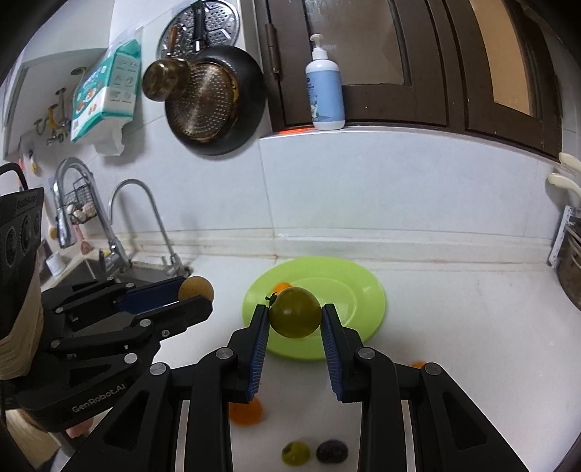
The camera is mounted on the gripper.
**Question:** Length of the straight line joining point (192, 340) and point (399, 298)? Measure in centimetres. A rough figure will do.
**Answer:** 33 centimetres

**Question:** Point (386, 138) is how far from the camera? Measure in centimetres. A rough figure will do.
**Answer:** 33 centimetres

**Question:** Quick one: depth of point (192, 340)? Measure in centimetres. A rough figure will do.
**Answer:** 30 centimetres

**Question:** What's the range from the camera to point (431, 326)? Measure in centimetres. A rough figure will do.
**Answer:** 26 centimetres

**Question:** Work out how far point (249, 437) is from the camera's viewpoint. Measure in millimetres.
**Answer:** 167 millimetres

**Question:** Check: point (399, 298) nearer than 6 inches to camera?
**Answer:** no

